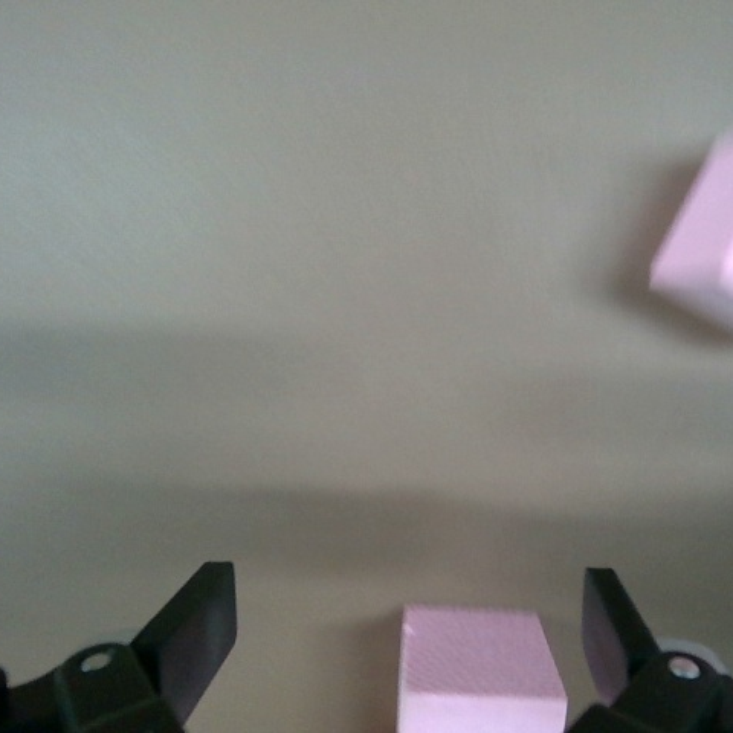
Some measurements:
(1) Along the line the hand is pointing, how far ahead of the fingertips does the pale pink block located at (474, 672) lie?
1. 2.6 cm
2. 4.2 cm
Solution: 2
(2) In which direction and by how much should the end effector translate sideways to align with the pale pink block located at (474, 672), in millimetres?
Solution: 20 mm right
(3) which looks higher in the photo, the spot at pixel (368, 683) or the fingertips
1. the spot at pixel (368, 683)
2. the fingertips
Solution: 2
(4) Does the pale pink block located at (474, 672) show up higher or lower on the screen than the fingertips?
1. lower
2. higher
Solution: 1
